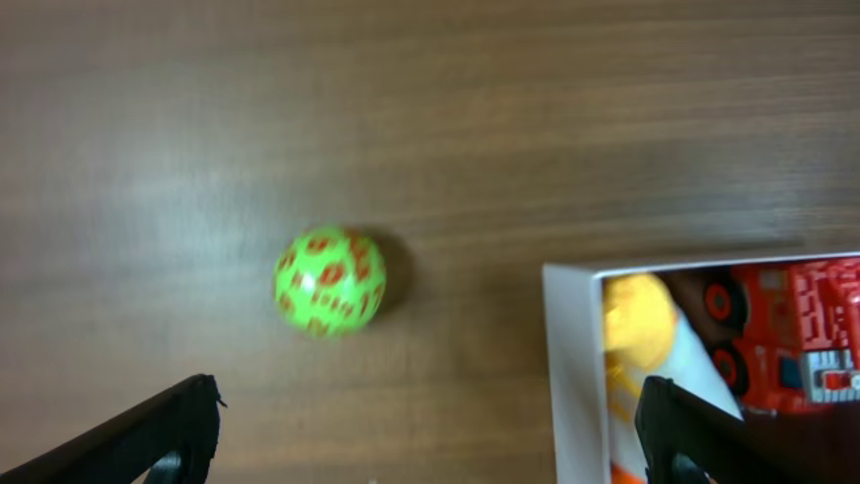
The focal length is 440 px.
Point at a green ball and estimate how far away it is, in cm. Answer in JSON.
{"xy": [329, 268], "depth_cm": 23.2}
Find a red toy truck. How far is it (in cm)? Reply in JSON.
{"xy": [789, 303], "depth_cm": 23.1}
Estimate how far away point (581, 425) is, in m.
0.235
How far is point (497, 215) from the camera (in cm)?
29.7
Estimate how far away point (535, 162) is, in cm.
29.8
